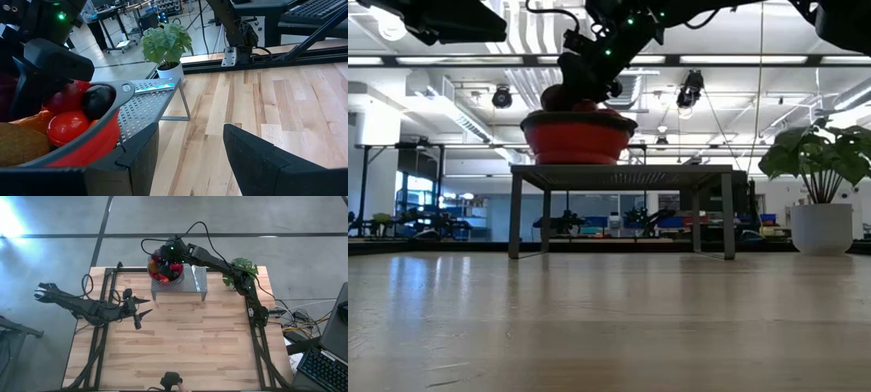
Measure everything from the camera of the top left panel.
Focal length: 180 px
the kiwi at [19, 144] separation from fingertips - 20.7 centimeters
